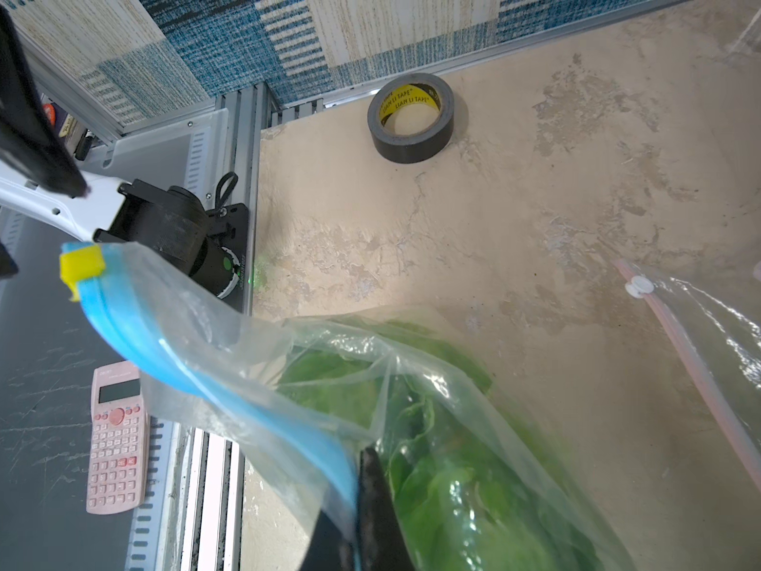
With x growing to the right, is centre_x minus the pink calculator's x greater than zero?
Yes

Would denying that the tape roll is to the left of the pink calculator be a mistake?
No

